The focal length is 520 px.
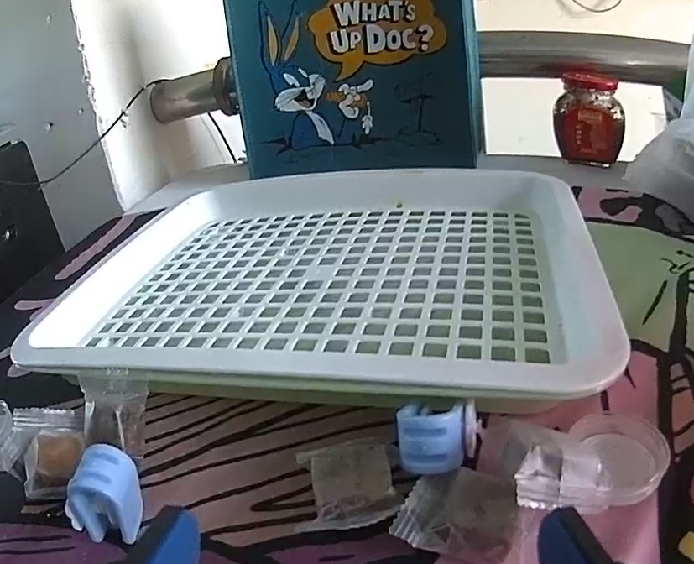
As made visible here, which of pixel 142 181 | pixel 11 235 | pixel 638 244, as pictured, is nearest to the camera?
pixel 638 244

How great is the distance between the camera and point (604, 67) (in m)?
0.507

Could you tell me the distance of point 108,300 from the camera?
1.066 feet

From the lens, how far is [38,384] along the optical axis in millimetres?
278

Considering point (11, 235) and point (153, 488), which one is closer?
point (153, 488)

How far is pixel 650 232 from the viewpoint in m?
0.341

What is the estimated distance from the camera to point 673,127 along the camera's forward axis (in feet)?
1.267

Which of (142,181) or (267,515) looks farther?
(142,181)

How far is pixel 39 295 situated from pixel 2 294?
0.147m

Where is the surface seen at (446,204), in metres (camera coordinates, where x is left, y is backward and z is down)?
(-0.076, -0.390, -0.061)

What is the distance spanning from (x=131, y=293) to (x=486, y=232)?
24.8cm

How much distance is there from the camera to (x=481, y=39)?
54.8 centimetres

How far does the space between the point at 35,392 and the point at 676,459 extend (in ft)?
1.117

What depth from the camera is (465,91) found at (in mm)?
483

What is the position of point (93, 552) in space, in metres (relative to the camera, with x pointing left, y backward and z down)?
(0.102, -0.165, 0.101)

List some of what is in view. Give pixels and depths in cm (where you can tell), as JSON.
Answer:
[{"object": "red jar", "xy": [586, 120], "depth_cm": 49.2}, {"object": "white perforated tray", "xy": [602, 342], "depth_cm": 18.3}, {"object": "clear dish", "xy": [618, 456]}]

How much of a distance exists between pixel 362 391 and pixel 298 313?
107 mm

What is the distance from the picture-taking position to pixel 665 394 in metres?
0.197
